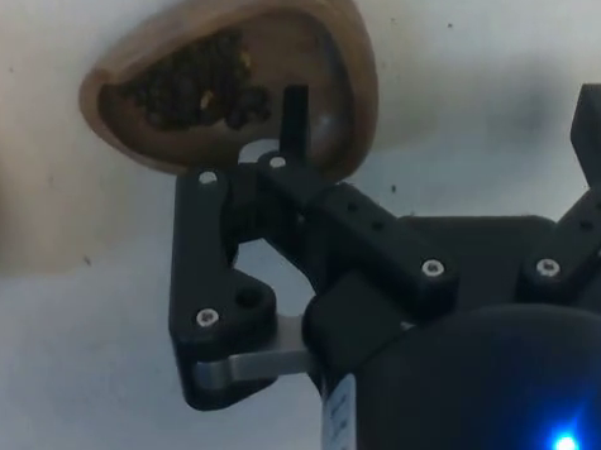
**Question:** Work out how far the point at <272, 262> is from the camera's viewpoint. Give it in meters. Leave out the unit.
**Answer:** 0.319

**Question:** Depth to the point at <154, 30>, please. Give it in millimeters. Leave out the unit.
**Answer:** 234

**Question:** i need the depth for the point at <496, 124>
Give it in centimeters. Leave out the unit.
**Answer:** 27.5

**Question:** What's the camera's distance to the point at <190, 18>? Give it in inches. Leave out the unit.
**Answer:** 9.0

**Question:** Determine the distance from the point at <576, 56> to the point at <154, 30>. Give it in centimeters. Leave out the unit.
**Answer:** 13.9

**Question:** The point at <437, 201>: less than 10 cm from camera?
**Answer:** no

